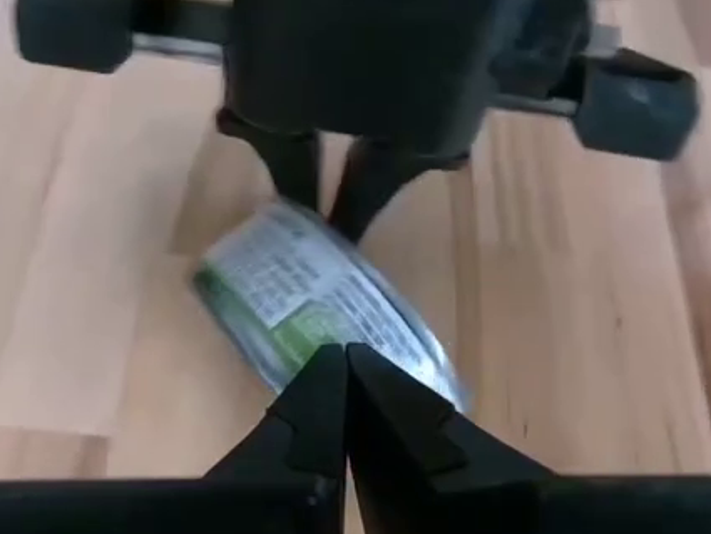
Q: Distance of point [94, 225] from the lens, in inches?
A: 8.0 in
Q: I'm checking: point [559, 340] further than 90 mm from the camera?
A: yes
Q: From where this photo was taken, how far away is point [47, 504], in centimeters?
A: 3.3 cm
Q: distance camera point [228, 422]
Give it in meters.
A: 0.185 m
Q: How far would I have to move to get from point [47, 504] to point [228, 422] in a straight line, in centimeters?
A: 15.9 cm
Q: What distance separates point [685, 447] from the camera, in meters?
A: 0.212 m
